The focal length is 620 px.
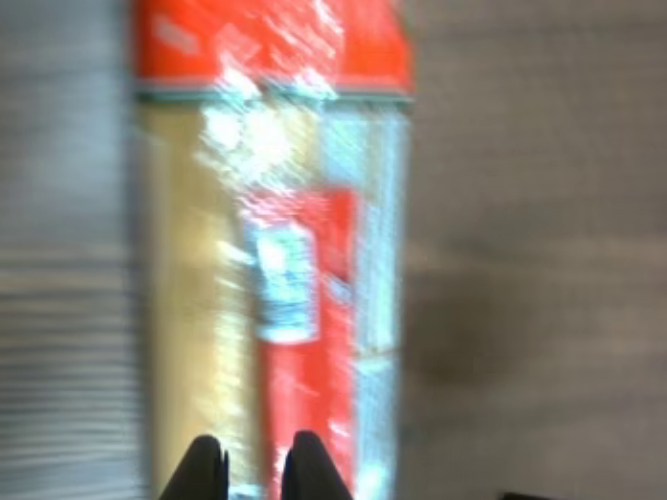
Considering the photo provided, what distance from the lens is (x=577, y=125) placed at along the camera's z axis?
0.26 metres

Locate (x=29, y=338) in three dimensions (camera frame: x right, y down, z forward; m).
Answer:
(-0.095, 0.028, 0.183)

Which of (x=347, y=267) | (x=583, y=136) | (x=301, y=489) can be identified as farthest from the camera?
(x=583, y=136)

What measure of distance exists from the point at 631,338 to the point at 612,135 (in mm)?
94

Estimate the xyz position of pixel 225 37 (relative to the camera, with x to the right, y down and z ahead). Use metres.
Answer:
(-0.029, -0.057, 0.163)

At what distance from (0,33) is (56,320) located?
87mm

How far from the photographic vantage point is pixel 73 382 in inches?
7.55

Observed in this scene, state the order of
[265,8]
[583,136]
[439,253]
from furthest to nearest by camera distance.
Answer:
[583,136]
[439,253]
[265,8]

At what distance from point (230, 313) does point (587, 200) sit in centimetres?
16.9

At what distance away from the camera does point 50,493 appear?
195 mm

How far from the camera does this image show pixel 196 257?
17.5 cm

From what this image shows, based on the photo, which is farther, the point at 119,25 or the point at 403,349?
the point at 403,349

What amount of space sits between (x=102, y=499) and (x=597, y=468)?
227 millimetres

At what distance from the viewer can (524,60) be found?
0.810 ft

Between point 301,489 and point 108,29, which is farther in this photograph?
point 108,29

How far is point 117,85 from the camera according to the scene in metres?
0.18

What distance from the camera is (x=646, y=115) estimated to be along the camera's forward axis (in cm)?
28.0

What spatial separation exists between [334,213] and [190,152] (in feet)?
0.14

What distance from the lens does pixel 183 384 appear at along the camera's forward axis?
0.18 meters

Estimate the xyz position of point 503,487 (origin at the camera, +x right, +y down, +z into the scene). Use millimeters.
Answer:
(73, 104, 286)

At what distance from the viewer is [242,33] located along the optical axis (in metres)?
0.16

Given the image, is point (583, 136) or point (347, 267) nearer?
point (347, 267)

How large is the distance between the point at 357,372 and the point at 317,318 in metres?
0.03
